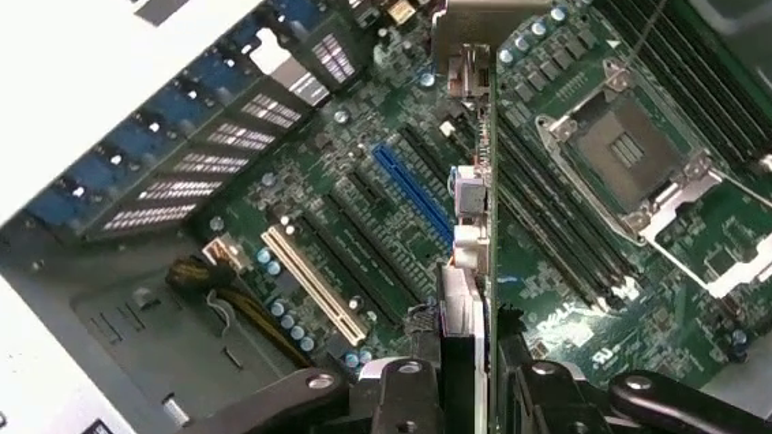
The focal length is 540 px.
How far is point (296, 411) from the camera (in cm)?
9.1
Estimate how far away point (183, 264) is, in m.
0.26
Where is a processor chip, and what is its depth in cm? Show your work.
Location: (634, 158)
Edge pixels: (599, 118), (658, 188)
Span in pixels = sqrt((658 - 599)**2 + (188 - 118)**2) = 92 px
True span ~ 5.6 cm
Distance from the camera = focal length * true span / span in pixels = 540 * 5.6 / 92 = 32.9 cm
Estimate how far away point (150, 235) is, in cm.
28.7
